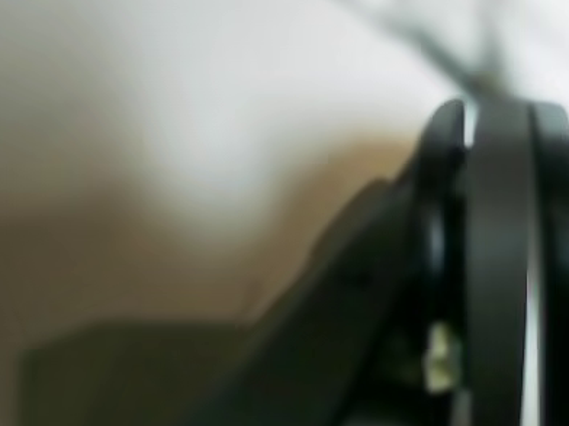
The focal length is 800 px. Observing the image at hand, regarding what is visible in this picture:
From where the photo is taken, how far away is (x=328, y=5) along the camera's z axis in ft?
0.508

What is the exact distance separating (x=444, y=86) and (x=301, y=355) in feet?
0.298

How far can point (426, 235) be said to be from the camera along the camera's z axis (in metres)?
0.093

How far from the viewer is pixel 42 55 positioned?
161 millimetres

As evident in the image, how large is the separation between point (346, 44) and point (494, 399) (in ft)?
0.280

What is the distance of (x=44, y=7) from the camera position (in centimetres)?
16.1

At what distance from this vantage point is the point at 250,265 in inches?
6.24

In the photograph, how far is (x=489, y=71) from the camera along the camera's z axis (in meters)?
0.152

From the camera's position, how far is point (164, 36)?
0.520 ft

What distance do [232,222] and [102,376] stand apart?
0.037 metres

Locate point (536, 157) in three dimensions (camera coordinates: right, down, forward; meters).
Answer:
(0.031, -0.007, 0.096)

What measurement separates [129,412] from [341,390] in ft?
0.322

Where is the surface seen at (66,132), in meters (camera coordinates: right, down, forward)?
(-0.037, -0.014, 0.161)

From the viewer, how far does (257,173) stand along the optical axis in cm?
15.8

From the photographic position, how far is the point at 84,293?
0.162 m

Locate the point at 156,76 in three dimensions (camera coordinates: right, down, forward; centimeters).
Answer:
(-2.2, -2.5, 15.9)
